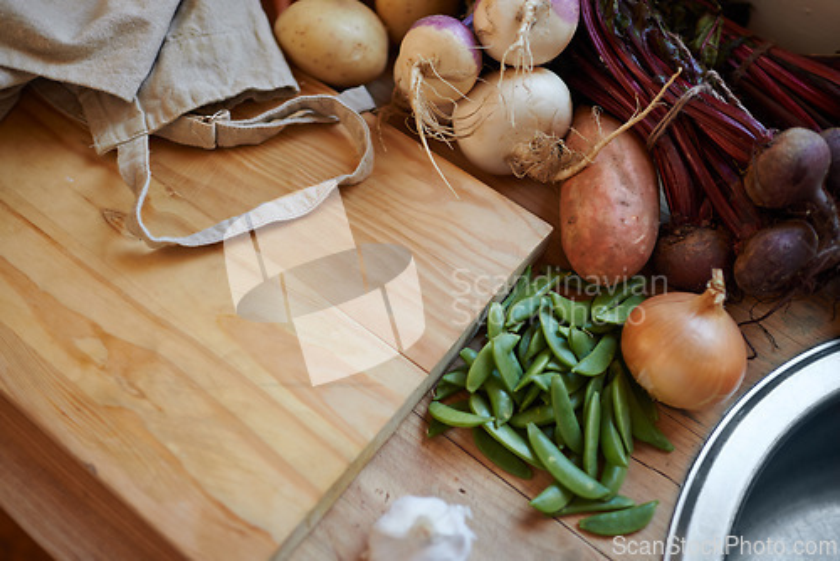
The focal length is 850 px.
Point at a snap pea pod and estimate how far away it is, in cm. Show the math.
Position in the image: (592, 434)
Edges: (590, 476), (595, 392)
Size in the image = sqrt((595 - 590)^2 + (476 - 392)^2) = 84 px
Real size ≈ 5.5 cm
Depth = focal length * real size / size in the image = 850 * 5.5 / 84 = 55.7 cm
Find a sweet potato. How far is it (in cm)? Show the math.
Position in the image: (609, 204)
Edges: (605, 115), (610, 283)
Size in the image = sqrt((610 - 605)^2 + (283 - 115)^2) = 168 px
Real size ≈ 12.4 cm
Depth = focal length * real size / size in the image = 850 * 12.4 / 168 = 62.7 cm
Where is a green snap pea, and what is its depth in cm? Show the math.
Position in the image: (622, 410)
Edges: (610, 365), (629, 452)
Size in the image = sqrt((629 - 610)^2 + (452 - 365)^2) = 89 px
Real size ≈ 6.0 cm
Depth = focal length * real size / size in the image = 850 * 6.0 / 89 = 57.3 cm
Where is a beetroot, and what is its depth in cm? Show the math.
Position in the image: (775, 257)
Edges: (740, 286), (812, 227)
Size in the image = sqrt((812 - 740)^2 + (286 - 227)^2) = 93 px
Real size ≈ 6.4 cm
Depth = focal length * real size / size in the image = 850 * 6.4 / 93 = 58.5 cm
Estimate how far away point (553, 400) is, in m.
0.567
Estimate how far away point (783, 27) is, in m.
0.715
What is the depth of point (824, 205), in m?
0.579
